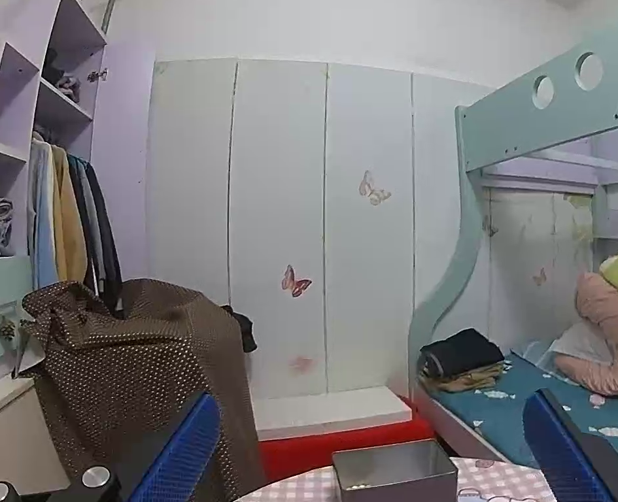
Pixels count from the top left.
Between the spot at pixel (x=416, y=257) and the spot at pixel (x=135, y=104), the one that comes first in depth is the spot at pixel (x=135, y=104).
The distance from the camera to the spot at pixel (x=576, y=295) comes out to 151 cm.
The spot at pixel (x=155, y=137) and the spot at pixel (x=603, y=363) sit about 209 cm from each other.
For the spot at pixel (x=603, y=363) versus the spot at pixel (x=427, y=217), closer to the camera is the spot at pixel (x=603, y=363).
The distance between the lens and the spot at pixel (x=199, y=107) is 165 cm.
